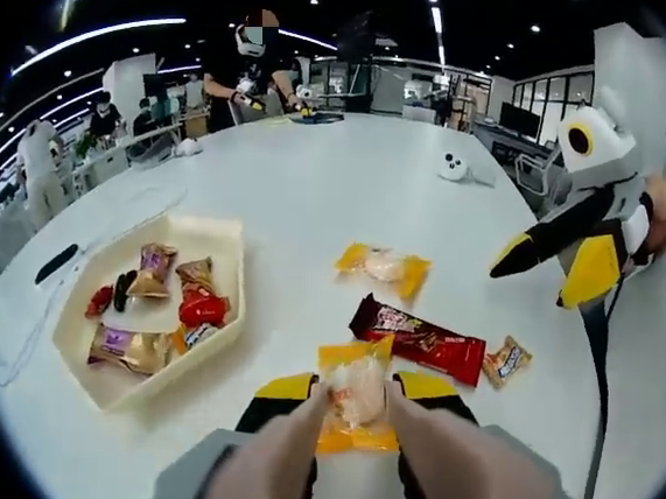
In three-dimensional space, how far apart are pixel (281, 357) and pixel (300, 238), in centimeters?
About 13.4 centimeters.
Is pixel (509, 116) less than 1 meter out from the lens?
No.
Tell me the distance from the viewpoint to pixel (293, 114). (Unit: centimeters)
About 136.0 centimeters.
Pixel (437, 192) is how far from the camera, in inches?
About 14.4 inches.
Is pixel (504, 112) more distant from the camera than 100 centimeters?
Yes.
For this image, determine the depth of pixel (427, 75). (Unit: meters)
About 4.514 meters.
